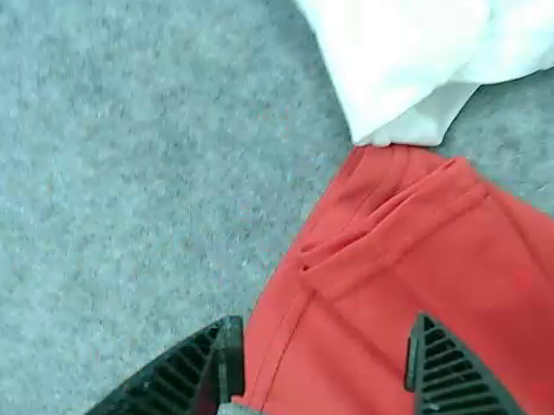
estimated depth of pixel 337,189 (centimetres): 23
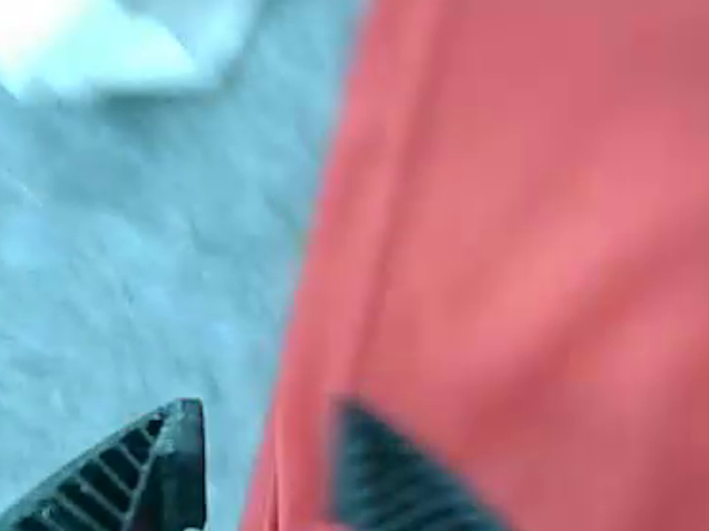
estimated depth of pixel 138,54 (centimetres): 17
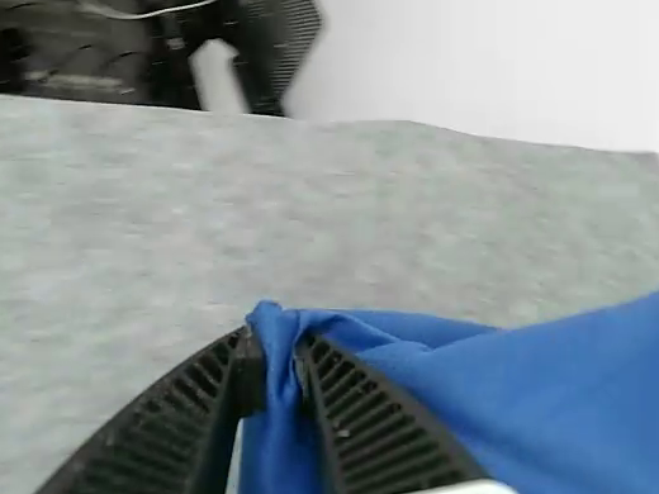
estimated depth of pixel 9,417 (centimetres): 22
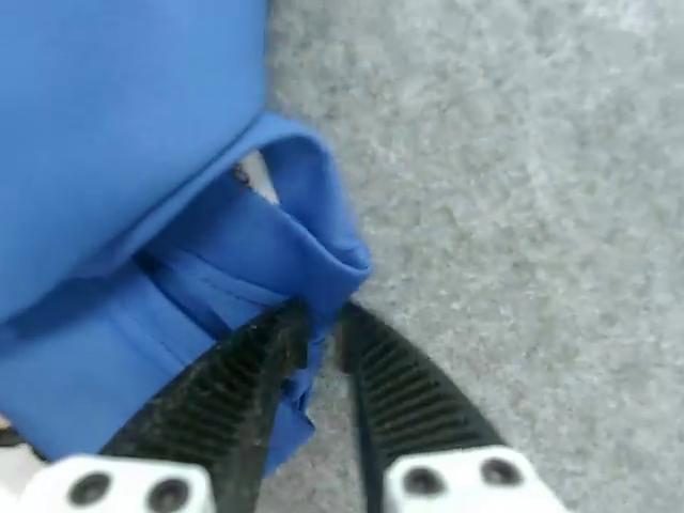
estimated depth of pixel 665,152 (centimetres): 10
